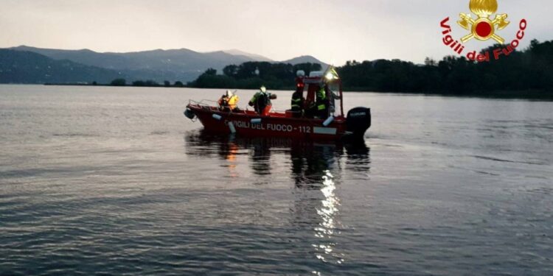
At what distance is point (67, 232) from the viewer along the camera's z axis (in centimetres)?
953

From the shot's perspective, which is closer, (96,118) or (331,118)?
(331,118)

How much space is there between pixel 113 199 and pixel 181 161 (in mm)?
6461

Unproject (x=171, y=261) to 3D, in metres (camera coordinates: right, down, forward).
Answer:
(-1.47, 1.73, 8.16)

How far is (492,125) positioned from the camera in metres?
38.2

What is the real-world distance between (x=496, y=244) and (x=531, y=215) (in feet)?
8.41

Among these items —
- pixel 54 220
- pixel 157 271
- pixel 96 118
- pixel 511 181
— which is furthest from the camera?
pixel 96 118

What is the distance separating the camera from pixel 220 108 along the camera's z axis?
2755 cm

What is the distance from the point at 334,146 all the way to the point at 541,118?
29473 mm

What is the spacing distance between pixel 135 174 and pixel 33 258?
24.0 ft

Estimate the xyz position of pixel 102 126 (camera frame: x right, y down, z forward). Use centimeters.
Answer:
(-995, -67, 3328)

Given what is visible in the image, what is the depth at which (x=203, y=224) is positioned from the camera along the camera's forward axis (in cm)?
1012

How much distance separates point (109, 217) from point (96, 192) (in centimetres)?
250

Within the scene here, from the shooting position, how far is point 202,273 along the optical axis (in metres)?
7.75

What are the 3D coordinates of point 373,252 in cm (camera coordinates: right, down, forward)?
(145, 172, 871)

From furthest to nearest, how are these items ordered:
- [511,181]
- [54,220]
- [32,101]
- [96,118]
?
[32,101] → [96,118] → [511,181] → [54,220]

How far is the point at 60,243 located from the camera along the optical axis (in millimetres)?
8930

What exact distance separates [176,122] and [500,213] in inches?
1148

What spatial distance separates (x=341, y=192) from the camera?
13.4 meters

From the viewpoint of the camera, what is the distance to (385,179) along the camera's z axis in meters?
15.4

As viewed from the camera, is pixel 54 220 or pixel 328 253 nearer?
pixel 328 253

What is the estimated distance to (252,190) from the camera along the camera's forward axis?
13.4 metres

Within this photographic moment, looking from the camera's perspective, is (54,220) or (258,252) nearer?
(258,252)
